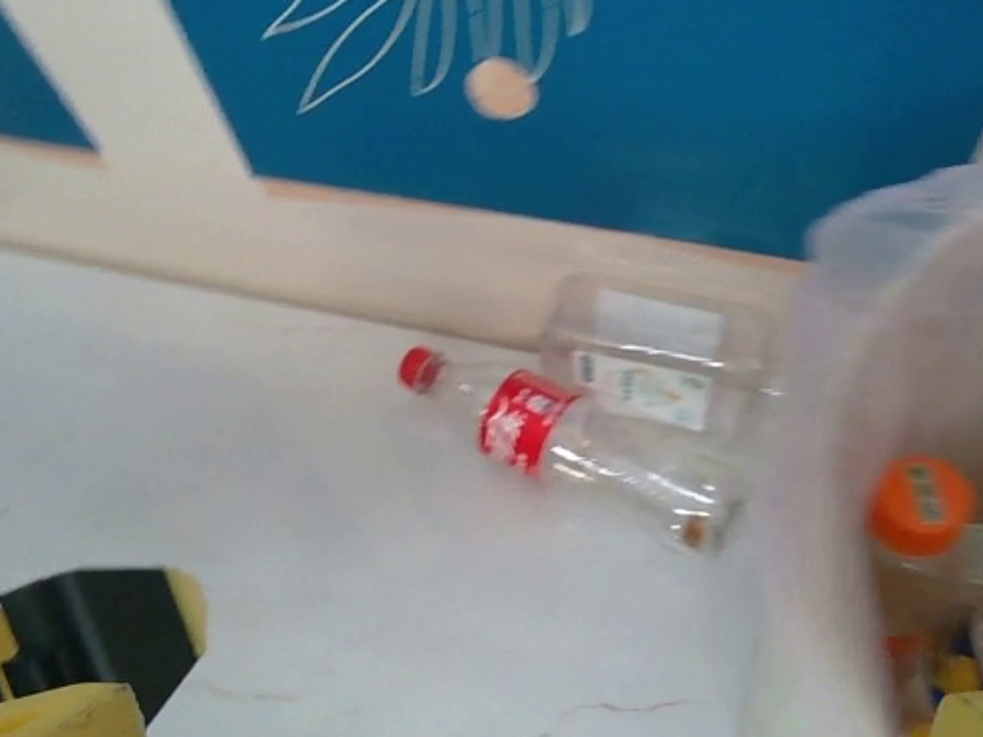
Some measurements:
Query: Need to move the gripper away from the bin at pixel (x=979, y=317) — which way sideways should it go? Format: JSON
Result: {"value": "left"}
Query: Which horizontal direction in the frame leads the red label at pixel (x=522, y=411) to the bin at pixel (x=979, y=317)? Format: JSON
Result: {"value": "right"}
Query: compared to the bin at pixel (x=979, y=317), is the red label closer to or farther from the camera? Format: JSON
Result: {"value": "farther"}
